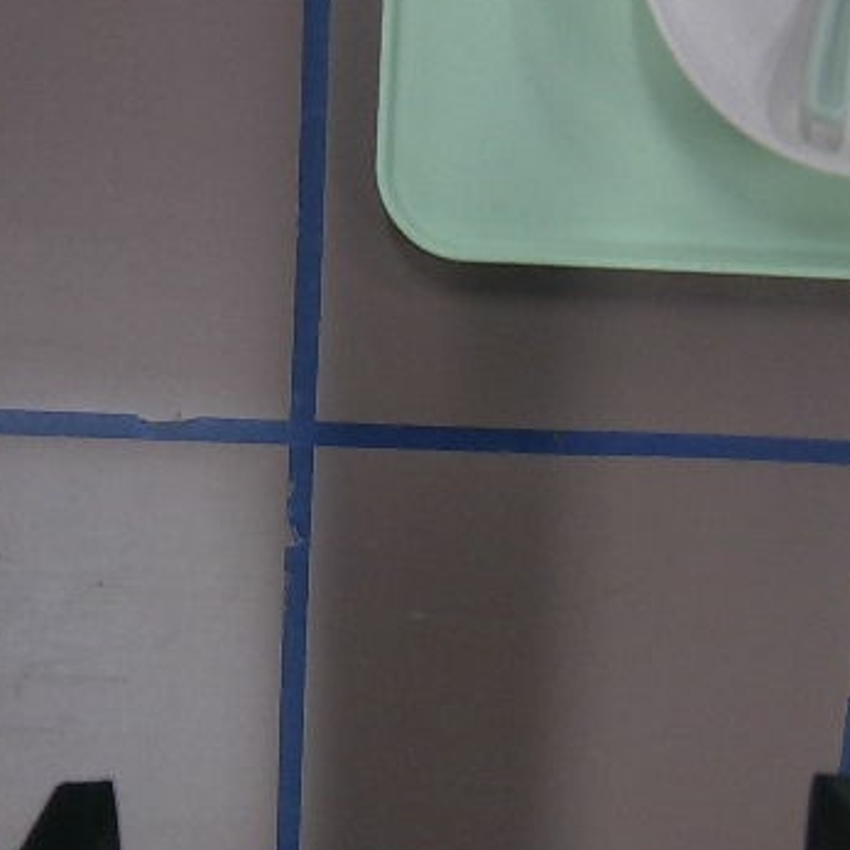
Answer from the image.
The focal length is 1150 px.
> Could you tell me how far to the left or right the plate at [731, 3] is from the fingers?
right 11.2 centimetres
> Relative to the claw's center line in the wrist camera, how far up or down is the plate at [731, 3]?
up 17.3 centimetres
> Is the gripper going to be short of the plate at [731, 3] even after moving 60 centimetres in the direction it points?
no
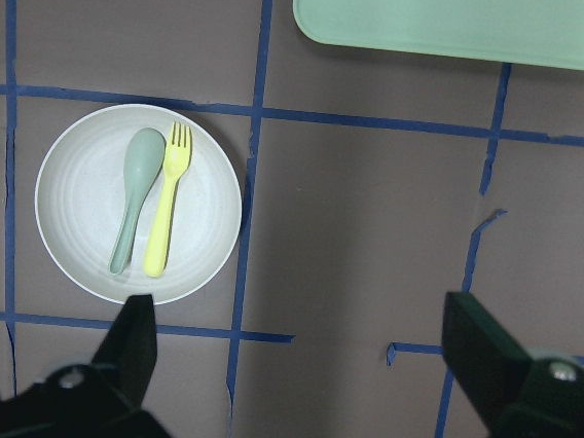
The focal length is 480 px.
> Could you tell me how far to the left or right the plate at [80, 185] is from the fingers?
left 20.3 centimetres
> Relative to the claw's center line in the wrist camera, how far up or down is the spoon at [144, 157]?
up 0.4 centimetres
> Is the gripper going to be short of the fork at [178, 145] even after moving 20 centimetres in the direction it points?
yes
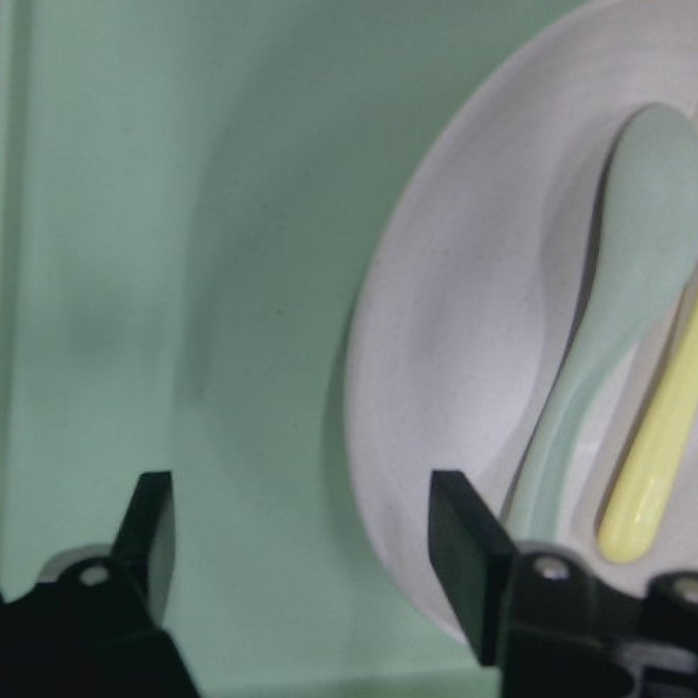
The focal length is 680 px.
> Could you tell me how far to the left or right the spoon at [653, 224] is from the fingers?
right 10.1 centimetres
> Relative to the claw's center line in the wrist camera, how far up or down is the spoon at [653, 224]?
up 6.5 centimetres
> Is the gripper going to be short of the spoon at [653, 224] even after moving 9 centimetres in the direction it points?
no
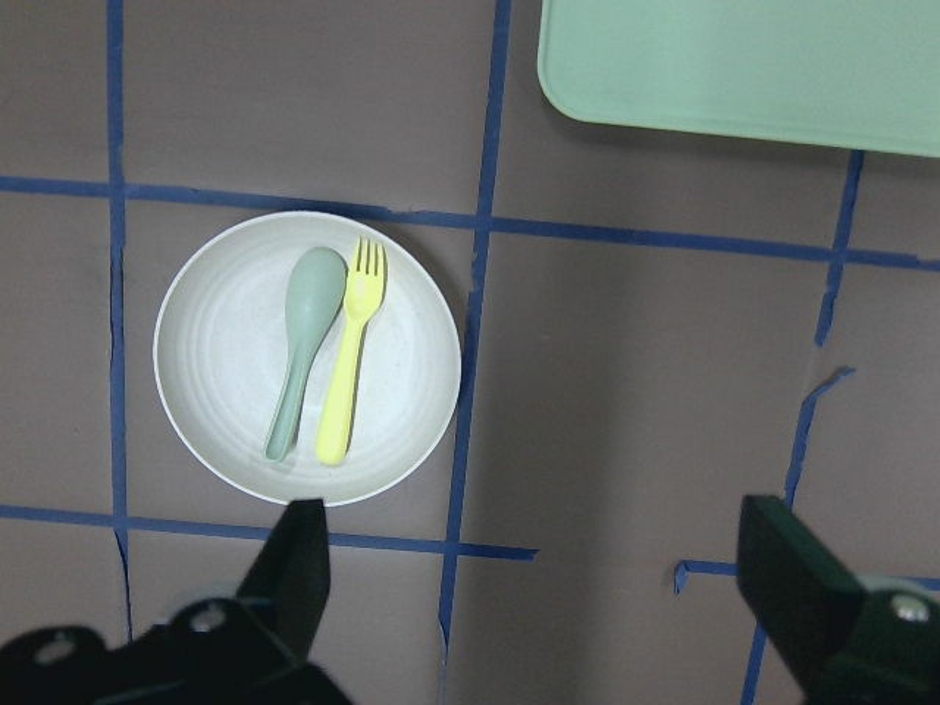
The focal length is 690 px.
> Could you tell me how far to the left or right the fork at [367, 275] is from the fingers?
left 9.2 centimetres
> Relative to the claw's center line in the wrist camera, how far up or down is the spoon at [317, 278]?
up 2.4 centimetres
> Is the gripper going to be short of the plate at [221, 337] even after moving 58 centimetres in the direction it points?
no
